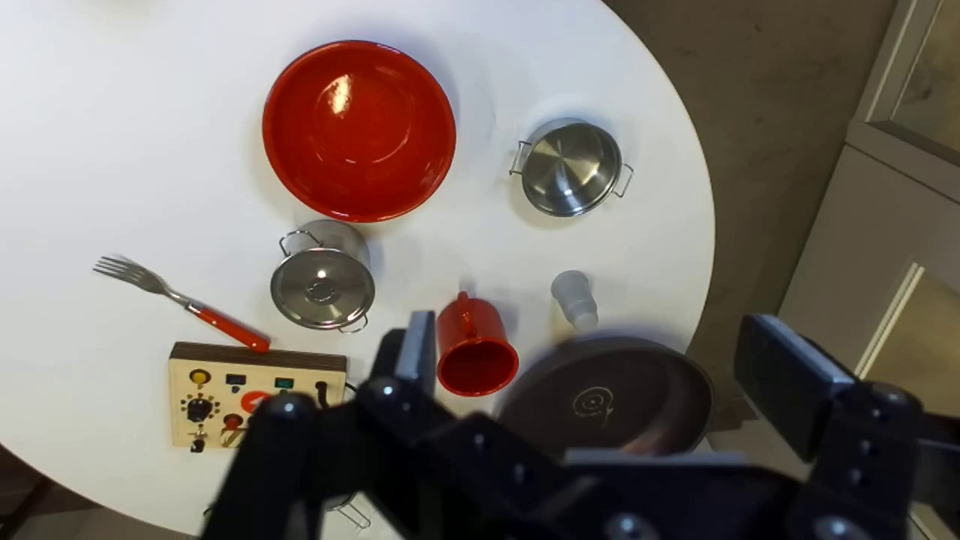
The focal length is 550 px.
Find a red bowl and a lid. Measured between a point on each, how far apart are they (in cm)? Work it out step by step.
Red bowl: pixel (358, 115), depth ≈ 51.3 cm
Lid: pixel (321, 283), depth ≈ 53.7 cm
Difference across the image ≈ 16.3 cm
Depth difference = 53.7 - 51.3 = 2.4 cm
Straight-line distance = √(difference across the image² + depth difference²) = √(16.3² + 2.4²) = 16.5 cm
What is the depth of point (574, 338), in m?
0.725
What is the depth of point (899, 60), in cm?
134.9
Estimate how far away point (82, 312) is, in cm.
59.3
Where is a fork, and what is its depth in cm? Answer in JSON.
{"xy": [115, 267], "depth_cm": 56.7}
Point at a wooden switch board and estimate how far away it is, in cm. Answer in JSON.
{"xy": [225, 377], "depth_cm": 64.0}
